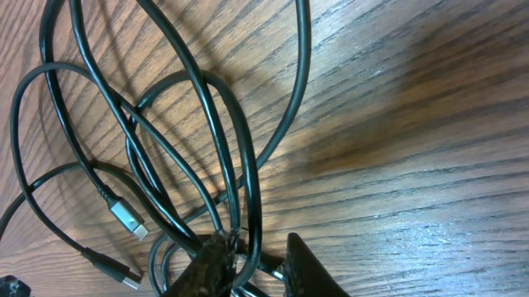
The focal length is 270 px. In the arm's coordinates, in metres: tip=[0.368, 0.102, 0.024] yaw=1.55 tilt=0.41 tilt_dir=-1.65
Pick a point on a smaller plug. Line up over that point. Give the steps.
Smaller plug: pixel (111, 267)
Going straight down, the gripper lands at: (291, 197)
Error right in the picture ≈ -0.137 m
Error up in the picture ≈ -0.097 m
Picture right, in the arm's axes = (cos(yaw), sin(yaw)) = (cos(1.55), sin(1.55)) = (0.021, 1.000)
Picture up, in the arm's axes = (-sin(yaw), cos(yaw)) = (-1.000, 0.021)
Move = error right · picture right + error up · picture up = -0.137 · (0.021, 1.000) + (-0.097) · (-1.000, 0.021) = (0.094, -0.139) m
Goal = tip + move = (0.368, 0.102) + (0.094, -0.139) = (0.462, -0.037) m
Length of the move = √(0.094² + (-0.139)²) = 0.168 m
Lined up already (within 0.02 m)? 0.168 ≥ 0.02, so no
